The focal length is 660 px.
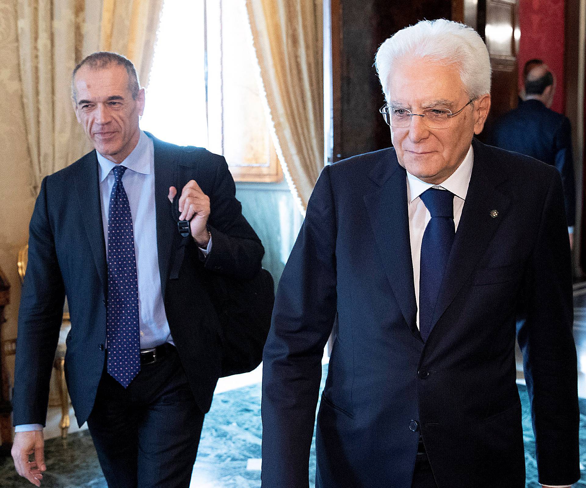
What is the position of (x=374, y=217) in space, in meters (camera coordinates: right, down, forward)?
(0.16, -0.05, 1.32)

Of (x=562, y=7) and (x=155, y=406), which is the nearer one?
(x=155, y=406)

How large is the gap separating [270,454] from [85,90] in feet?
3.87

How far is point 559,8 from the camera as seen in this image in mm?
7602

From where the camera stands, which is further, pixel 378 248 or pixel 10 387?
pixel 10 387

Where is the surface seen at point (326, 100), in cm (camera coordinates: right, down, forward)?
(19, -83, 387)

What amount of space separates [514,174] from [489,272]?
0.72 ft

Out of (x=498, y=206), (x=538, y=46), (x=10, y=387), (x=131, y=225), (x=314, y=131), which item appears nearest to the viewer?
(x=498, y=206)

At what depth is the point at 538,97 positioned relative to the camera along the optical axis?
5043 millimetres

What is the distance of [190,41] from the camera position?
5.45 m

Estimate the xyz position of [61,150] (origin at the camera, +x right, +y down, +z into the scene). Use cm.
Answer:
(-142, -57, 409)

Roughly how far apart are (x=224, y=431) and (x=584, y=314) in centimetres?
388

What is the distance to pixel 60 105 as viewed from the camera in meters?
4.07

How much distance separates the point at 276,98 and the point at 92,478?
10.2 feet

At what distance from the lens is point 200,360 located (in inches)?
75.5

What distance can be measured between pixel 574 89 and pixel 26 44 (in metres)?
6.15

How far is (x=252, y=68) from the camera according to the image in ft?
18.8

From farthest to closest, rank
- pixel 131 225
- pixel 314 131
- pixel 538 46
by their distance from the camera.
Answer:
pixel 538 46, pixel 314 131, pixel 131 225

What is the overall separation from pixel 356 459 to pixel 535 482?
217 cm

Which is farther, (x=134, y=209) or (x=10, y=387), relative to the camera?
(x=10, y=387)

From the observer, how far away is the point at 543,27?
7.48 m

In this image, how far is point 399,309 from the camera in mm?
1239

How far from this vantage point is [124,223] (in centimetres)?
192
